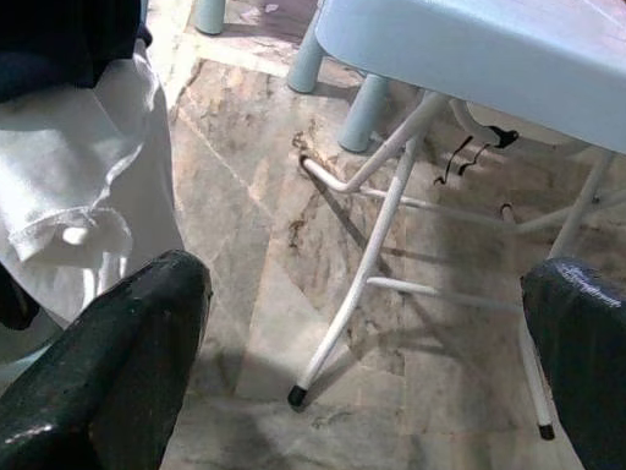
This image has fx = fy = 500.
From the viewpoint of this photo, the spot at pixel (423, 370) is 948 mm away.
From the viewpoint of this photo, the spot at pixel (549, 447) is 917 mm away.
From the viewpoint of this photo, the spot at pixel (275, 246) is 1030 mm away.
